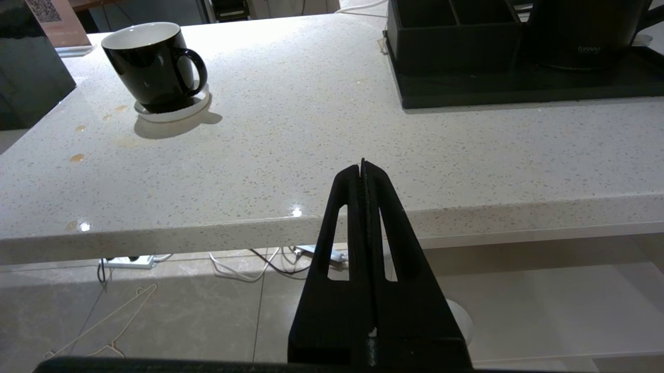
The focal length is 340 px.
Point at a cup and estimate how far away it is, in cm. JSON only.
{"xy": [151, 62], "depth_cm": 38.0}
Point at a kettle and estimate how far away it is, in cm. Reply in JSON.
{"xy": [581, 31], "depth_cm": 43.1}
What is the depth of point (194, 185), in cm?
32.0
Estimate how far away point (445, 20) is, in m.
0.487
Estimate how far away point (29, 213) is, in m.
0.305
